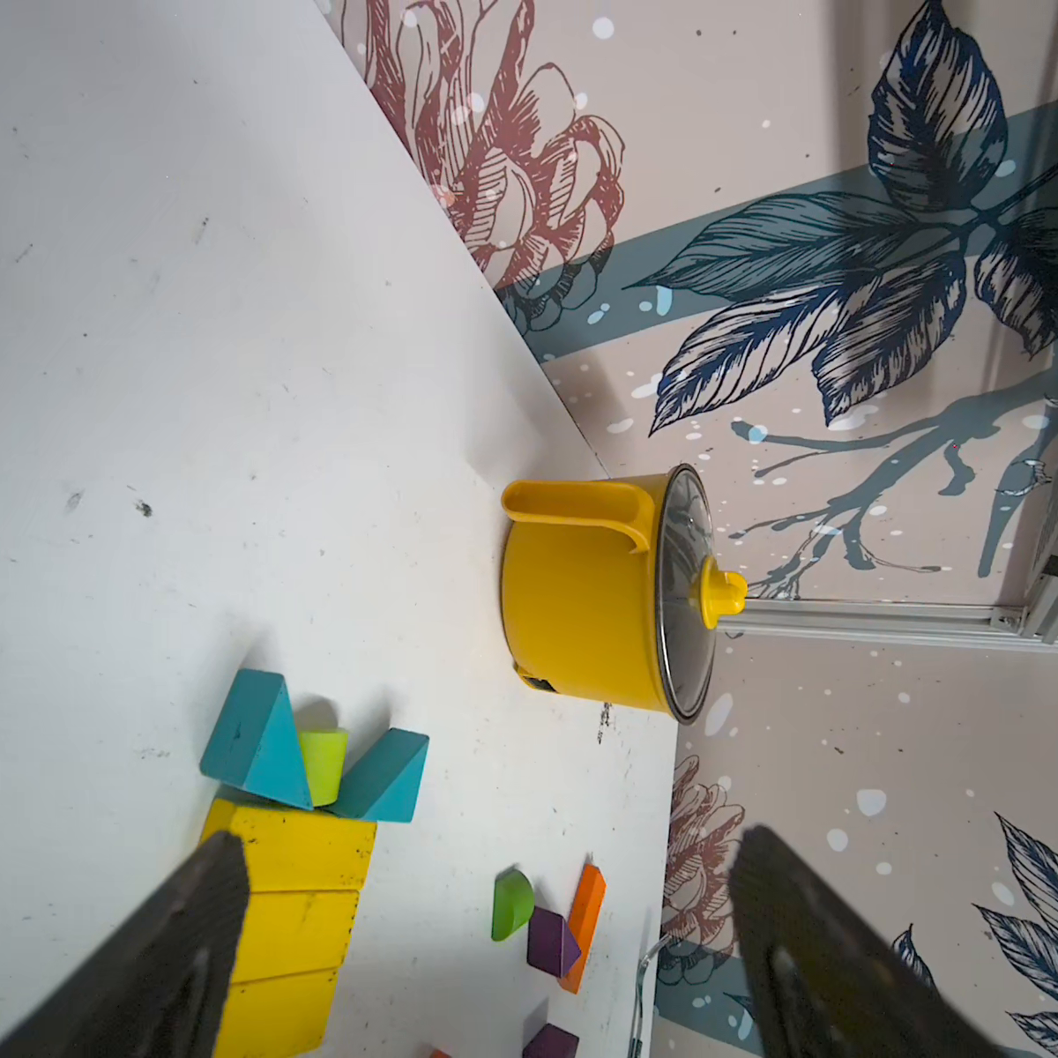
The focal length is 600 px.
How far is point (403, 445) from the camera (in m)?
0.354
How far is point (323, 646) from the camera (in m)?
0.296
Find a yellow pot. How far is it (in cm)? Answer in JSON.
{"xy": [617, 589], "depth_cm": 37.9}
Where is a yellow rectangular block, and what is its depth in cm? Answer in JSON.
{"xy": [300, 927], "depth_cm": 26.1}
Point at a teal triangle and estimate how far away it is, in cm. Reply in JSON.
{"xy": [253, 755], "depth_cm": 22.9}
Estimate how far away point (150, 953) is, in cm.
7.0
